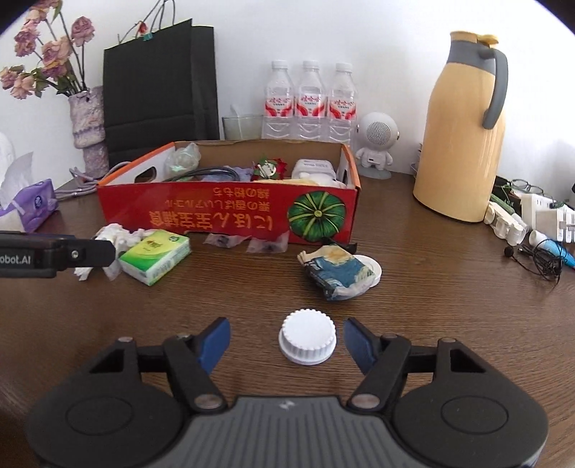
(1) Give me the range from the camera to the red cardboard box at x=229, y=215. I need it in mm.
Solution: 278 millimetres
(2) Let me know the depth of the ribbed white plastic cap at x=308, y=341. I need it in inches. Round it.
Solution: 7 inches
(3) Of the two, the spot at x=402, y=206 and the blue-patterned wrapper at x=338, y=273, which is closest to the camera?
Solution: the blue-patterned wrapper at x=338, y=273
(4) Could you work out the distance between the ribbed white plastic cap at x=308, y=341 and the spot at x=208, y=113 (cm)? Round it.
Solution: 51 centimetres
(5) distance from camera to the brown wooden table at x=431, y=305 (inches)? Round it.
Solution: 9 inches
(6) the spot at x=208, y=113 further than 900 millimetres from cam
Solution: nope
